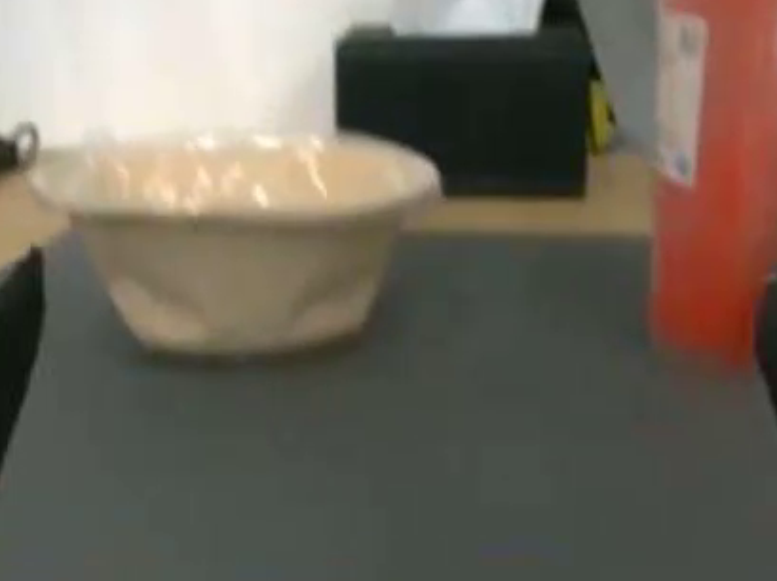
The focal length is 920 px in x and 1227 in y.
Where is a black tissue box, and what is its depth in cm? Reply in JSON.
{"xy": [494, 111], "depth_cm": 71.7}
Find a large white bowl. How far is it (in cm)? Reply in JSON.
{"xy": [228, 243], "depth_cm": 43.5}
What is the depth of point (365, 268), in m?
0.463
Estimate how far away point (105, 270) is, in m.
0.473
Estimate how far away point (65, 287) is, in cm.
58.1
